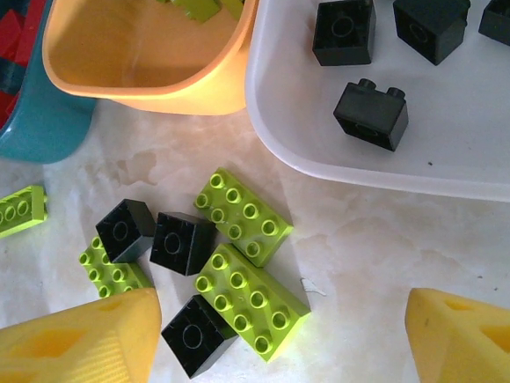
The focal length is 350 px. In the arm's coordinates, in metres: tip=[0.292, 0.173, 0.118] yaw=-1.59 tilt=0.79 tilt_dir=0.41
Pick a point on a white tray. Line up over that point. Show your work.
White tray: pixel (484, 136)
Spot straight below the gripper: (359, 285)
Offset right in the image ≈ 0.070 m
Offset up in the image ≈ 0.074 m
Image right, in the arm's axes = (cos(yaw), sin(yaw)) = (cos(-1.59), sin(-1.59)) = (-0.019, -1.000)
Image up, in the arm's axes = (-sin(yaw), cos(yaw)) = (1.000, -0.019)
Move = offset right * image right + offset up * image up = 0.070 * (-0.019, -1.000) + 0.074 * (1.000, -0.019) = (0.073, -0.071) m
New position = tip + move = (0.292, 0.173) + (0.073, -0.071) = (0.365, 0.102) m
Length of the move = sqrt(0.073^2 + (-0.071)^2) = 0.102 m
Already lined up (within 0.02 m)? 0.102 >= 0.02, so no
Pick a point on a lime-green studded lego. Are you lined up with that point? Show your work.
Lime-green studded lego: pixel (262, 312)
Spot straight below the gripper: (359, 285)
Offset right in the image ≈ -0.049 m
Offset up in the image ≈ -0.013 m
Image right, in the arm's axes = (cos(yaw), sin(yaw)) = (cos(-1.59), sin(-1.59)) = (-0.019, -1.000)
Image up, in the arm's axes = (-sin(yaw), cos(yaw)) = (1.000, -0.019)
Move = offset right * image right + offset up * image up = -0.049 * (-0.019, -1.000) + (-0.013) * (1.000, -0.019) = (-0.012, 0.049) m
New position = tip + move = (0.292, 0.173) + (-0.012, 0.049) = (0.280, 0.222) m
Length of the move = sqrt((-0.012)^2 + 0.049^2) = 0.050 m
Lined up (within 0.02 m)? 0.050 >= 0.02, so no
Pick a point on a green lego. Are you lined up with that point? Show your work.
Green lego: pixel (22, 209)
Spot straight below the gripper: (359, 285)
Offset right in the image ≈ -0.280 m
Offset up in the image ≈ 0.059 m
Image right, in the arm's axes = (cos(yaw), sin(yaw)) = (cos(-1.59), sin(-1.59)) = (-0.019, -1.000)
Image up, in the arm's axes = (-sin(yaw), cos(yaw)) = (1.000, -0.019)
Move = offset right * image right + offset up * image up = -0.280 * (-0.019, -1.000) + 0.059 * (1.000, -0.019) = (0.064, 0.279) m
New position = tip + move = (0.292, 0.173) + (0.064, 0.279) = (0.356, 0.452) m
Length of the move = sqrt(0.064^2 + 0.279^2) = 0.286 m
Lined up (within 0.02 m)? 0.286 >= 0.02, so no
